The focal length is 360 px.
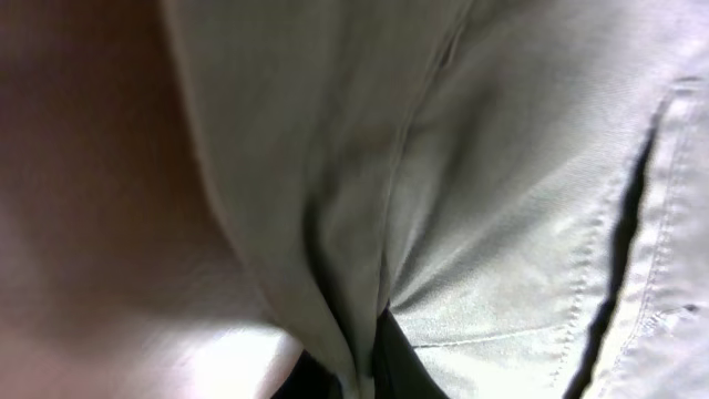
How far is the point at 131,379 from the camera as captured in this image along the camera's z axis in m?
0.08

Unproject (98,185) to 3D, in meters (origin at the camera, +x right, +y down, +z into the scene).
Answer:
(-0.044, -0.002, 0.060)

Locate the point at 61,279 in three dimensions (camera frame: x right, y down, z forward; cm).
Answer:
(-5.4, 1.4, 6.5)

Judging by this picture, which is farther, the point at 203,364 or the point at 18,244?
the point at 203,364

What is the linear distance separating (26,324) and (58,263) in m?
0.01

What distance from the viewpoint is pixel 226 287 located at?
78 mm

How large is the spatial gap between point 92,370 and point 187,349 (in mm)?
19

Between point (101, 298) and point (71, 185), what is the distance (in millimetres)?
24

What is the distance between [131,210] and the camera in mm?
64

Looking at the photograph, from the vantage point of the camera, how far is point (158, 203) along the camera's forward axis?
6.6 centimetres

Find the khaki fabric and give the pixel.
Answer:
(500, 190)

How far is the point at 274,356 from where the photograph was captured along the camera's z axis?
0.09m

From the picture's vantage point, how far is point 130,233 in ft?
0.22

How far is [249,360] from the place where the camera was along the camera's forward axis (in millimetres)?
88

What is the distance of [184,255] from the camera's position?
0.07m

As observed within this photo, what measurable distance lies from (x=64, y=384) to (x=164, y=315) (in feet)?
0.08
